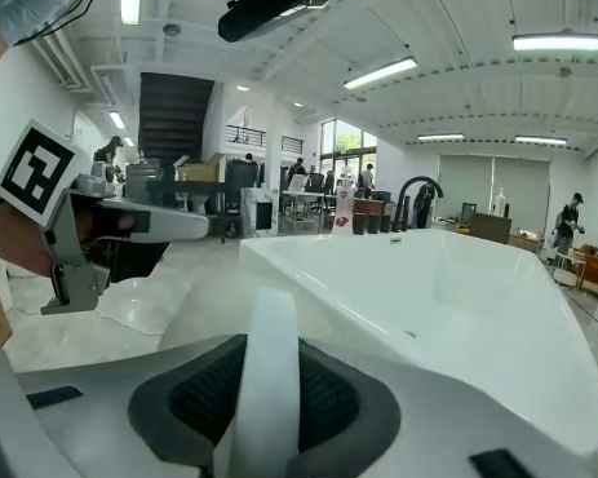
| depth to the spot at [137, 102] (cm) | 264 |
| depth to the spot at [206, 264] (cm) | 178 |
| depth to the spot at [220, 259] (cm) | 198 |
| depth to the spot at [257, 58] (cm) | 234 |
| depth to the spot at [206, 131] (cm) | 354 |
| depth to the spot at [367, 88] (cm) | 312 |
